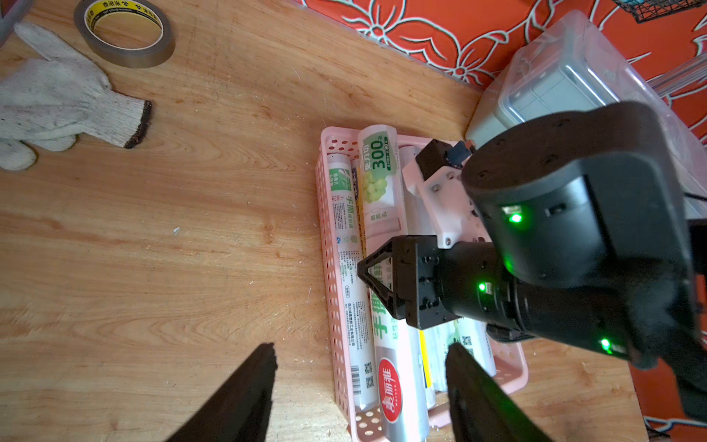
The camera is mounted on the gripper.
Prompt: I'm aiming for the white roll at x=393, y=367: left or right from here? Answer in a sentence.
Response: That's right.

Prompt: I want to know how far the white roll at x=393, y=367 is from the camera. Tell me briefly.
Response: Somewhere near 24.1 centimeters.

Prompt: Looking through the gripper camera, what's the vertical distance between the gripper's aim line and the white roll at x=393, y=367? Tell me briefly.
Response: Around 14.5 centimeters down, I think.

